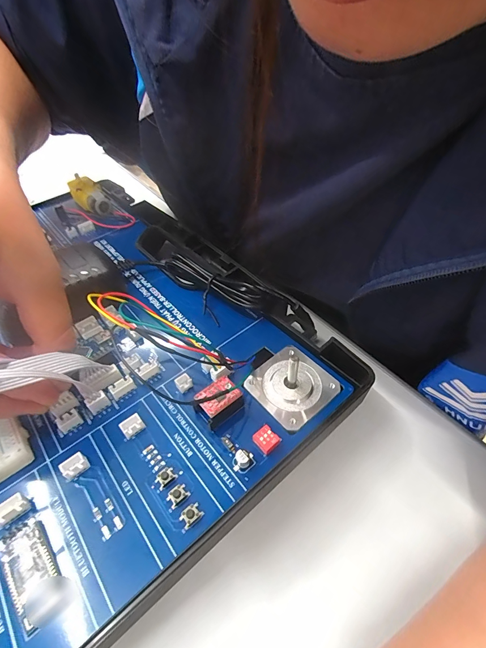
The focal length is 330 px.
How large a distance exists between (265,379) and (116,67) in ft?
0.767

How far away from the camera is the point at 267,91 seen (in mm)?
166

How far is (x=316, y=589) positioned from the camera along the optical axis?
152mm

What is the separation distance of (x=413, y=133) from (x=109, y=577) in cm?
22.5

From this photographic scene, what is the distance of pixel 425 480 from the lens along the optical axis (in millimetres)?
183

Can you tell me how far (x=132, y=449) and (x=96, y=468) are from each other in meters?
0.018

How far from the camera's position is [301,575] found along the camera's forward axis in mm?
156

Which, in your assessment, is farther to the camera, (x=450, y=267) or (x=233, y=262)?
(x=233, y=262)

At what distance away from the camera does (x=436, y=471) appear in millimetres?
186

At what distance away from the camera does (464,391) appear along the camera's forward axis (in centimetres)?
18.0

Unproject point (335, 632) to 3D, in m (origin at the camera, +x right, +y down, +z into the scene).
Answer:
(0.040, 0.132, 0.141)

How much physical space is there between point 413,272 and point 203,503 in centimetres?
14.4

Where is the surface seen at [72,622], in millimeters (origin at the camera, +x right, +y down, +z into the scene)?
(-63, 110, 121)

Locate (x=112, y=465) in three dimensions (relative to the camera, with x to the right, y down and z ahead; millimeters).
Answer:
(-64, 69, 161)

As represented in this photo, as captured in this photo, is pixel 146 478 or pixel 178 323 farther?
pixel 178 323

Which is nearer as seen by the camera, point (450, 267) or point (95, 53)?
point (450, 267)

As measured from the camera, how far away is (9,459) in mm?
154

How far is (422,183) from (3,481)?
0.786 ft

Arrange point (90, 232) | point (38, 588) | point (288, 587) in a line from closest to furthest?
point (38, 588) → point (288, 587) → point (90, 232)

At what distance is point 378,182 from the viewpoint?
168 millimetres

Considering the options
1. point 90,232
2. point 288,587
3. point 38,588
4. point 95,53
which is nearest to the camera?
point 38,588

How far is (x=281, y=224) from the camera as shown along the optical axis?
0.218 metres
